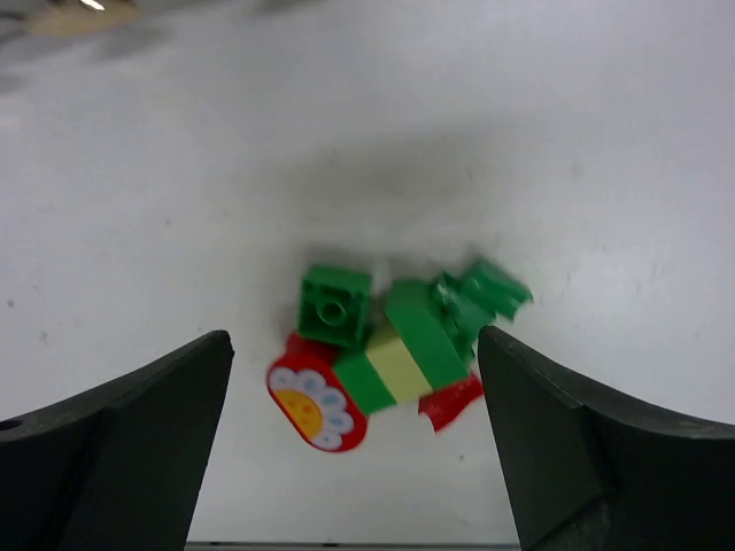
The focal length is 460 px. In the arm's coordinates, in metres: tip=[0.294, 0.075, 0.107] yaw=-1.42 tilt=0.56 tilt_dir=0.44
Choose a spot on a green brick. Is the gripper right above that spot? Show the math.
Green brick: pixel (438, 344)
Going straight down, the gripper lands at: (388, 263)
Error right in the picture ≈ 0.026 m
Error up in the picture ≈ -0.028 m
Picture right, in the arm's axes = (cos(yaw), sin(yaw)) = (cos(-1.42), sin(-1.42)) = (0.150, -0.989)
Picture up, in the arm's axes = (-sin(yaw), cos(yaw)) = (0.989, 0.150)
Move = error right × picture right + error up × picture up = 0.026 × (0.150, -0.989) + (-0.028) × (0.989, 0.150) = (-0.024, -0.030) m
Target = tip + move = (0.294, 0.075) + (-0.024, -0.030) = (0.270, 0.045) m
Length of the move = √((-0.024)² + (-0.030)²) = 0.038 m
Lined up (within 0.02 m)? 0.038 ≥ 0.02, so no
